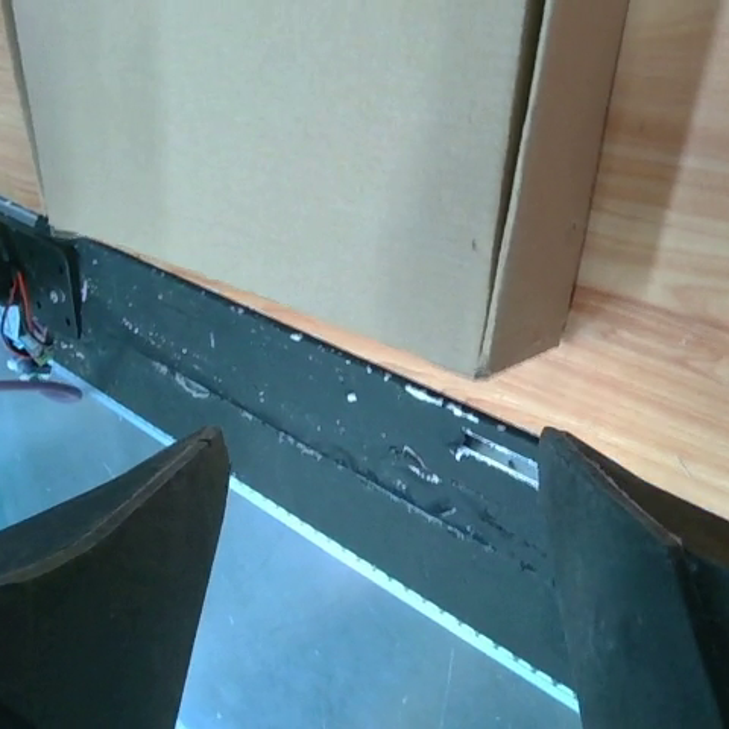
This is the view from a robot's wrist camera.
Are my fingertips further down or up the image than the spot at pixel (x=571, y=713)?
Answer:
The fingertips are further up in the image.
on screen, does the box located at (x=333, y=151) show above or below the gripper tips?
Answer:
In the image, the box located at (x=333, y=151) is above the gripper tips.
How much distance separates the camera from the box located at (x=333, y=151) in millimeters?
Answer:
The depth at the box located at (x=333, y=151) is 203 mm.
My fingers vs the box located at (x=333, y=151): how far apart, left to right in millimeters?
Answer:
The lateral offset of the box located at (x=333, y=151) from the gripper fingertips is 10 mm to the left.
